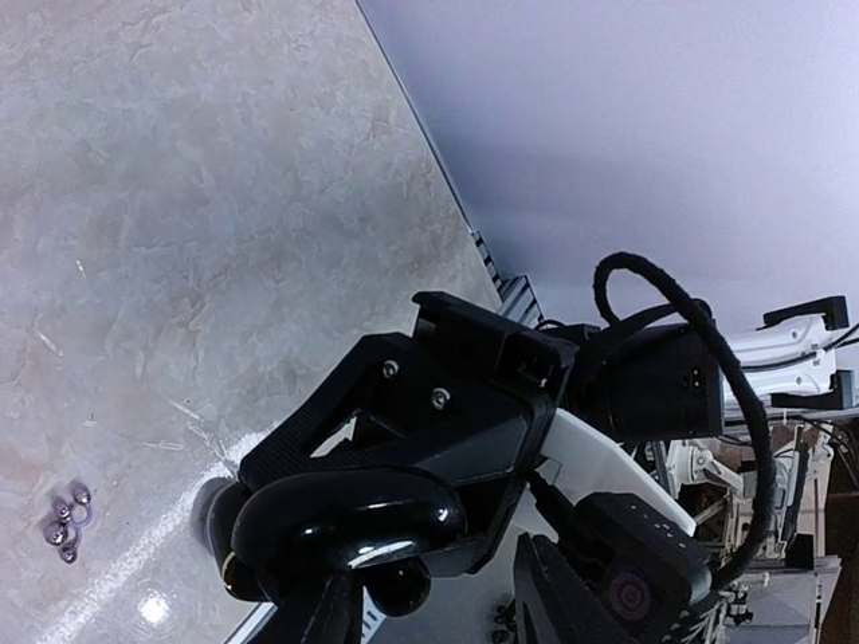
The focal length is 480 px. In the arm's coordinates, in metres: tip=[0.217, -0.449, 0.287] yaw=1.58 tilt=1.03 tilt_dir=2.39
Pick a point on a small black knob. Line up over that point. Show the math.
Small black knob: pixel (389, 588)
Spot straight below the gripper: (434, 556)
Offset right in the image ≈ -0.005 m
Offset up in the image ≈ -0.008 m
Image right, in the arm's axes = (cos(yaw), sin(yaw)) = (cos(1.58), sin(1.58)) = (-0.009, 1.000)
Image up, in the arm's axes = (-sin(yaw), cos(yaw)) = (-1.000, -0.009)
Move = offset right × image right + offset up × image up = -0.005 × (-0.009, 1.000) + (-0.008) × (-1.000, -0.009) = (0.008, -0.005) m
Target = tip + move = (0.217, -0.449) + (0.008, -0.005) = (0.225, -0.454) m
Distance to move = √(0.008² + (-0.005)²) = 0.009 m
Lined up to begin with (within 0.02 m)? 0.009 < 0.02, so yes
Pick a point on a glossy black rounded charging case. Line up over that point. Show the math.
Glossy black rounded charging case: pixel (349, 526)
Spot straight below the gripper: (434, 556)
Offset right in the image ≈ -0.021 m
Offset up in the image ≈ 0.010 m
Image right, in the arm's axes = (cos(yaw), sin(yaw)) = (cos(1.58), sin(1.58)) = (-0.009, 1.000)
Image up, in the arm's axes = (-sin(yaw), cos(yaw)) = (-1.000, -0.009)
Move = offset right × image right + offset up × image up = -0.021 × (-0.009, 1.000) + 0.010 × (-1.000, -0.009) = (-0.010, -0.021) m
Target = tip + move = (0.217, -0.449) + (-0.010, -0.021) = (0.207, -0.470) m
Distance to move = √((-0.010)² + (-0.021)²) = 0.023 m
Lined up to begin with (within 0.02 m)? 0.023 ≥ 0.02, so no
